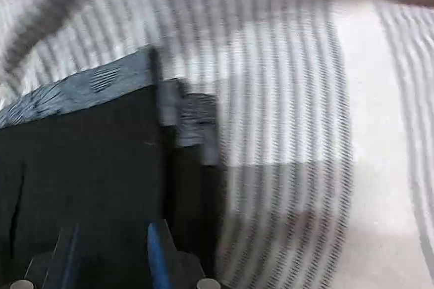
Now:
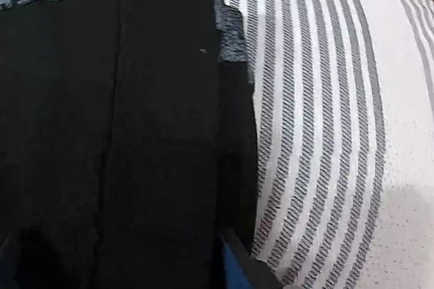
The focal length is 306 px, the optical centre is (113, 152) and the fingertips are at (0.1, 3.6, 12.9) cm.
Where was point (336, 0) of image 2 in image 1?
[309, 45]
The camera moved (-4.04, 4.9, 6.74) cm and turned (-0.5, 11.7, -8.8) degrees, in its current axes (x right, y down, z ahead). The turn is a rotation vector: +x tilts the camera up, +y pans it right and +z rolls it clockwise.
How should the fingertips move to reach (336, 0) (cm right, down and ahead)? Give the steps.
Match in image 1: (309, 45)
Lens distortion: too large to triangulate
Depth ≈ 16.3 cm
Right of the camera ≈ 16.9 cm
Down from the camera ≈ -11.6 cm
From the fingertips = (right, down, depth) - fingertips = (16.9, -11.6, 16.3) - (0.1, 3.6, 12.9) = (16.8, -15.2, 3.4) cm
Between the fingers? no
